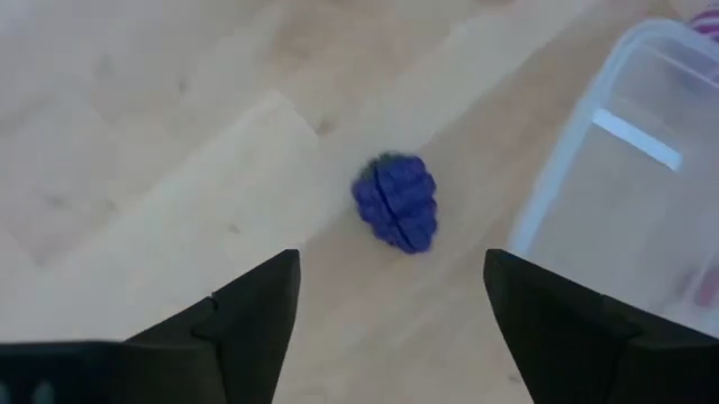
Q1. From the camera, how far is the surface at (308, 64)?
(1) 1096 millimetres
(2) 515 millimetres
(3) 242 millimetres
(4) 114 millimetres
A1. (3) 242 millimetres

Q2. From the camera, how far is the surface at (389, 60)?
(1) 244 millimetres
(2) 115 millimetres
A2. (1) 244 millimetres

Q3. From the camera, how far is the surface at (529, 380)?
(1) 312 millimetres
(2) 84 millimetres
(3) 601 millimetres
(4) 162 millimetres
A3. (2) 84 millimetres

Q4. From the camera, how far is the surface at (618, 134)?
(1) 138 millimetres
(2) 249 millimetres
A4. (2) 249 millimetres

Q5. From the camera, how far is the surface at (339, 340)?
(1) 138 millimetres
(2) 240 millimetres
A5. (2) 240 millimetres

